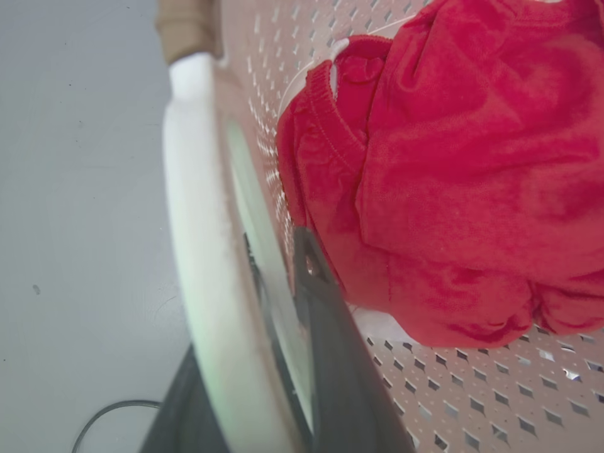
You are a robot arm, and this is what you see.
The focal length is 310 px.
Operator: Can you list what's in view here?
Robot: A perforated basket with a pale rim, red fabric inside it, dark gripper fingers, a grey floor and a thin dark cable.
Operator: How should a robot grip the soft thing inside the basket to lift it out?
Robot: Pinch a fold and lift gently
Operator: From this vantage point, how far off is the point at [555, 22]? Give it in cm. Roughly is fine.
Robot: Approximately 15 cm.
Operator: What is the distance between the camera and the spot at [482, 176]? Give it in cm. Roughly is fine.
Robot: 16 cm.
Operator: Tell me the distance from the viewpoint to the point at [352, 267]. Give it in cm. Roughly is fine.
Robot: The camera is 17 cm from the point at [352, 267].
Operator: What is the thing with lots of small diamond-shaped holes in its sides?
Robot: A plastic basket
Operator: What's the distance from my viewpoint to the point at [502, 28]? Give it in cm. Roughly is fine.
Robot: The point at [502, 28] sits about 16 cm away.
